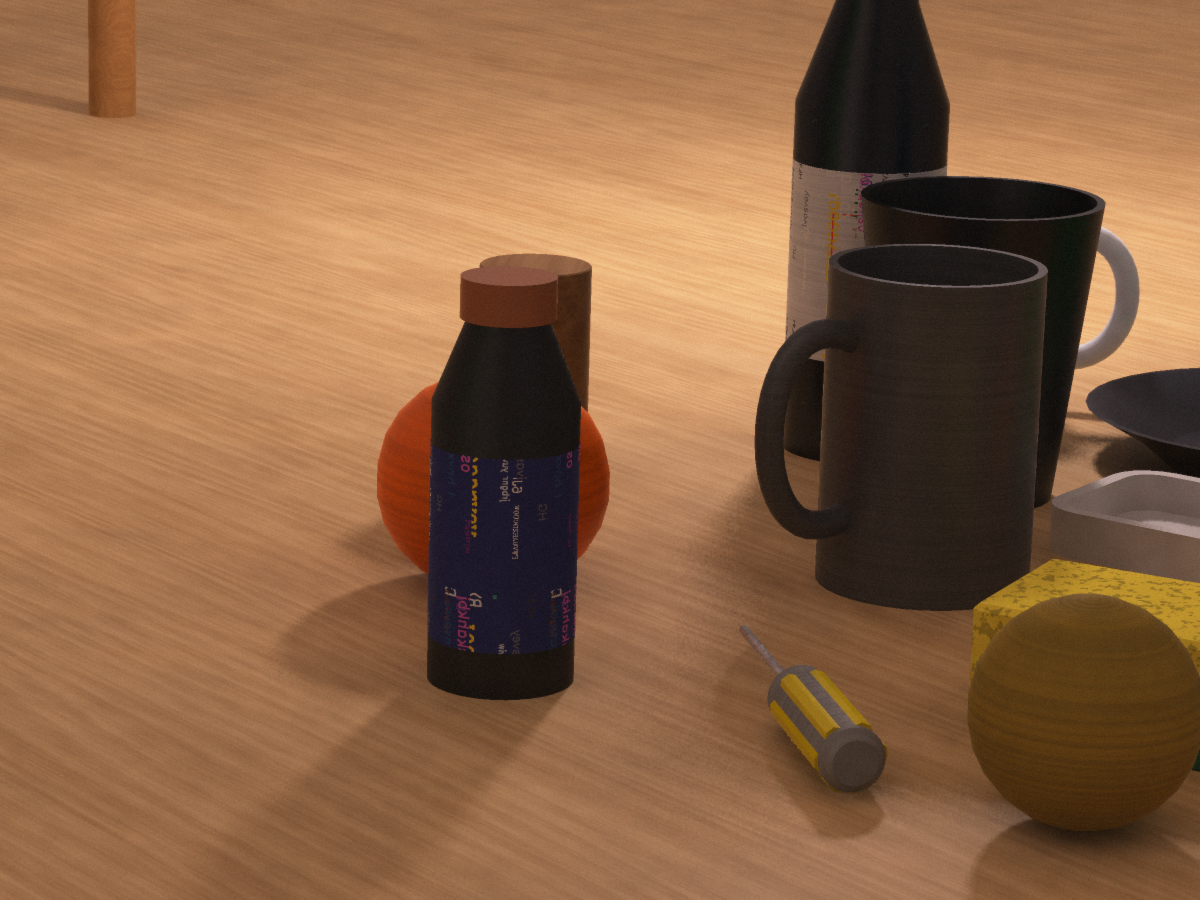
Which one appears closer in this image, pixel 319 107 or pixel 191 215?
pixel 191 215

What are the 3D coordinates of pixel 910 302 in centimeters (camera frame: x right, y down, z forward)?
(10.3, -4.9, 122.6)

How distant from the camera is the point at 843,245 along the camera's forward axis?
4.656ft

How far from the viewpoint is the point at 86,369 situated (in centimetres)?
156.0

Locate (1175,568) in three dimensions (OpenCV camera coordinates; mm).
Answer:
(201, 41, 1294)

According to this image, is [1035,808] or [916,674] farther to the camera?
[916,674]

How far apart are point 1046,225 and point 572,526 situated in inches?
10.91

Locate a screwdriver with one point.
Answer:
(822,724)

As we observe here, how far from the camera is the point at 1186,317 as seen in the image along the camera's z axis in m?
1.72

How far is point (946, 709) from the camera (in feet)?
3.77

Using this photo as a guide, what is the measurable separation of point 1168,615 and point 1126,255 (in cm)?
42.7

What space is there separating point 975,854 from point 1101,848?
0.04 meters

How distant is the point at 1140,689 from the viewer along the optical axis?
1012 millimetres

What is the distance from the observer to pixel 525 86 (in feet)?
7.71

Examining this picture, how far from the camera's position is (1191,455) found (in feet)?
4.62

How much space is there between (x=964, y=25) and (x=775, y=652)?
154.8 centimetres

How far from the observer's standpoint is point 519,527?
3.712 feet

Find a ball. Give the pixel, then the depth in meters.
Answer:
(1085,712), 1.009 meters

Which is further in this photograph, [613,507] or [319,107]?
[319,107]
